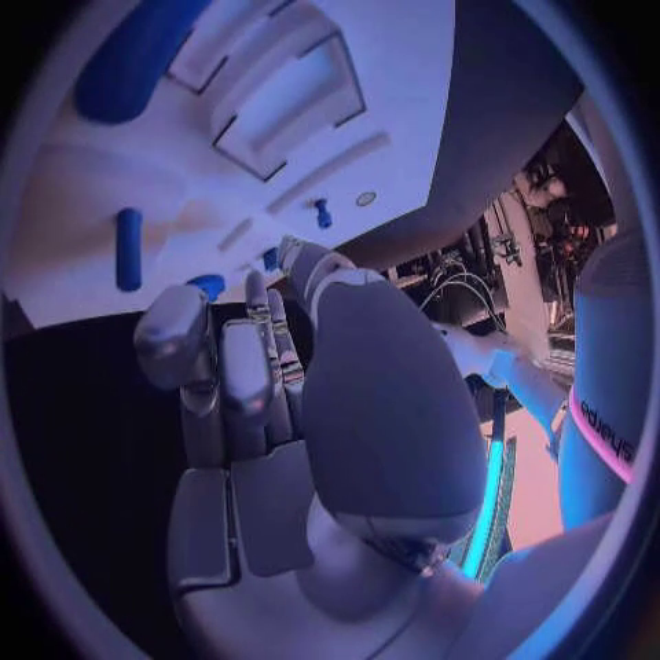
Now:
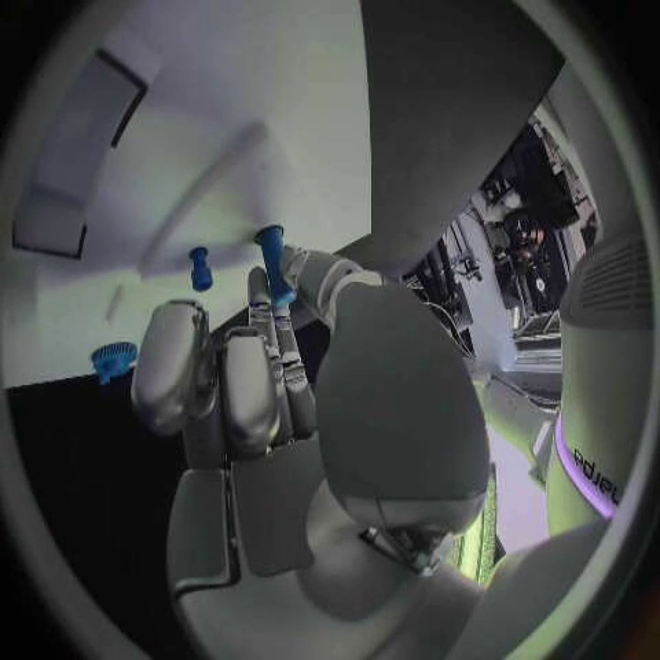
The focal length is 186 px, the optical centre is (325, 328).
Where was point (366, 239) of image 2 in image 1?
[420, 211]
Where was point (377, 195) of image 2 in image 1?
[436, 178]
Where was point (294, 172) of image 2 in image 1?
[392, 159]
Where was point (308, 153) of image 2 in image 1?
[403, 149]
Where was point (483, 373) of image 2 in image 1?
[514, 346]
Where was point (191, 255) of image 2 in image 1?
[315, 203]
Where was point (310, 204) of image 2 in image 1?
[394, 180]
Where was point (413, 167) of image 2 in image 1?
[463, 160]
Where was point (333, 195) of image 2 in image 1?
[409, 176]
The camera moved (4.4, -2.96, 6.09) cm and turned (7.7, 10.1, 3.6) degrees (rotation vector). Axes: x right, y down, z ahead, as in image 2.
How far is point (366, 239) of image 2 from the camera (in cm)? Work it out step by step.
Same point in image 1: (420, 211)
Lens distortion: too large to triangulate
Depth by eye ≈ 22.7 cm
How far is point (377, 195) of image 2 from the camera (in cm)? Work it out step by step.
Same point in image 1: (436, 178)
Lens distortion: too large to triangulate
Depth by eye ≈ 14.8 cm
